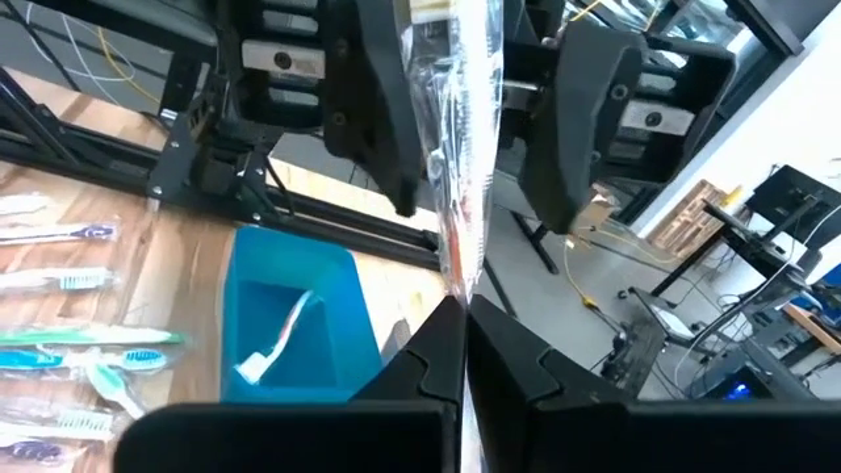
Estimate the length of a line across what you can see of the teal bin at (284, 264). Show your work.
Real size ≈ 13.1 cm
Opposite edges: (224, 313), (368, 318)
Apparent size = √((368 − 224)² + (318 − 313)²) = 144 px
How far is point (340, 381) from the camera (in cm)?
41.9
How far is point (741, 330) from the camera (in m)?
3.141
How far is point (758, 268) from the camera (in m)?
2.841
